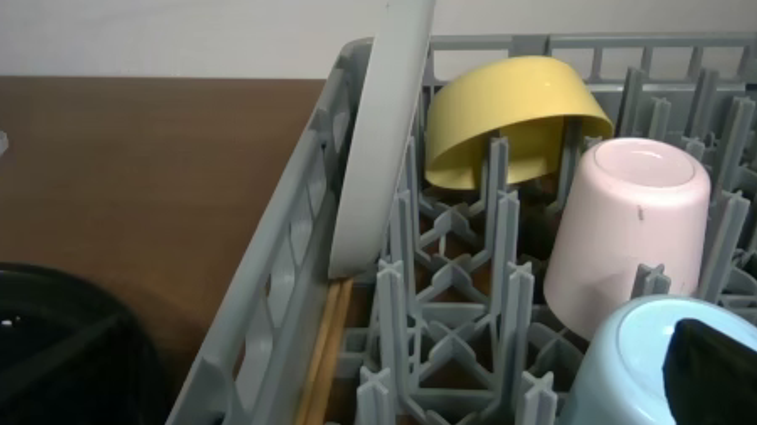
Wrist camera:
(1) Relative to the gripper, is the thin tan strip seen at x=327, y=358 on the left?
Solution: yes
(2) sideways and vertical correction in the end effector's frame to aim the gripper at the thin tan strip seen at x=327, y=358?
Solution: left by 4.0 cm, down by 14.8 cm
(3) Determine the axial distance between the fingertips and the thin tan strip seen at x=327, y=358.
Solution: roughly 14.0 cm
